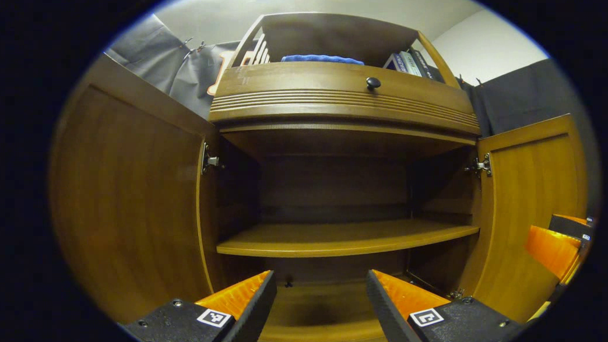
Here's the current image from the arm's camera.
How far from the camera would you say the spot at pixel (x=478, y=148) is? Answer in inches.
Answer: Approximately 10.9 inches.
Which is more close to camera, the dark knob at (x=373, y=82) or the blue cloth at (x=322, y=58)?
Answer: The dark knob.
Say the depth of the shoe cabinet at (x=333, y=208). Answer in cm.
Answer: Approximately 55.4 centimetres.
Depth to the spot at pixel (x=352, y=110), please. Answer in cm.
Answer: Approximately 29.0 centimetres.
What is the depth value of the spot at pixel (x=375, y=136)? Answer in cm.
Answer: Approximately 33.4 centimetres.
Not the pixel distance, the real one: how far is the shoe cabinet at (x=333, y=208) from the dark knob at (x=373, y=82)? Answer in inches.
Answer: Approximately 16.4 inches.
